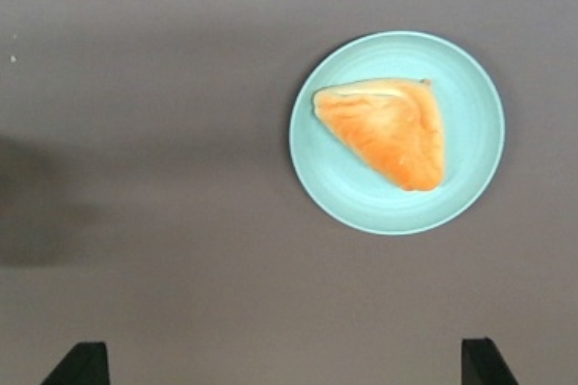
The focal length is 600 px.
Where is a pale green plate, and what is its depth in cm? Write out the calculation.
Position in the image: (344, 187)
Edges: (289, 132), (504, 132)
Apparent size = 504 - 289 = 215 px
True size ≈ 20.2 cm
Distance = focal length · true size / apparent size = 600 · 20.2 / 215 = 56.4 cm
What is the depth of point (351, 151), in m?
0.575
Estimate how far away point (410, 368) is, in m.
0.660
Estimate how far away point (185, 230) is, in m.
0.611
